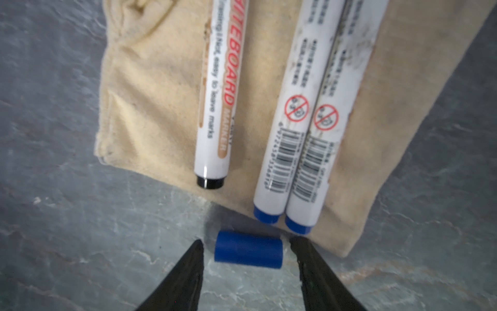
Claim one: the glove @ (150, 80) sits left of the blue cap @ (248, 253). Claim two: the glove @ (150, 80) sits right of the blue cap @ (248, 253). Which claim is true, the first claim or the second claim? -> The first claim
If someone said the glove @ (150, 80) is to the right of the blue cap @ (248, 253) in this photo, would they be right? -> No
